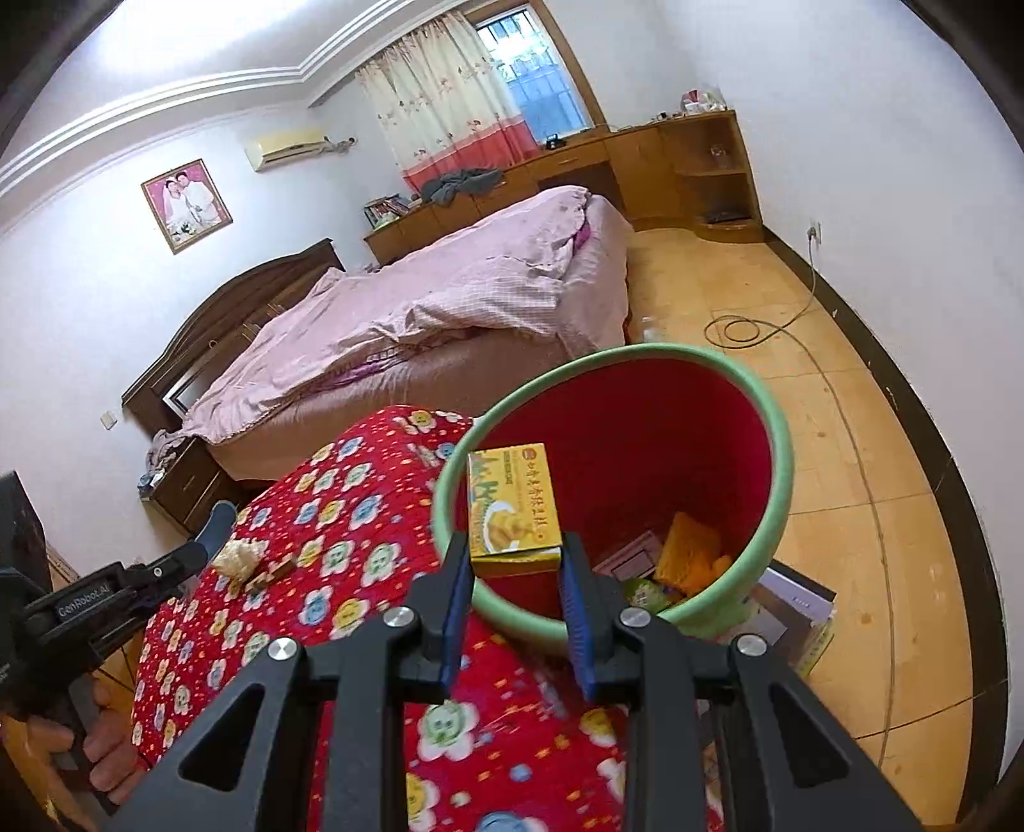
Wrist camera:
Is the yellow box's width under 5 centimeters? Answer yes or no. yes
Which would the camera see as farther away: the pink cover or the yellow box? pink cover
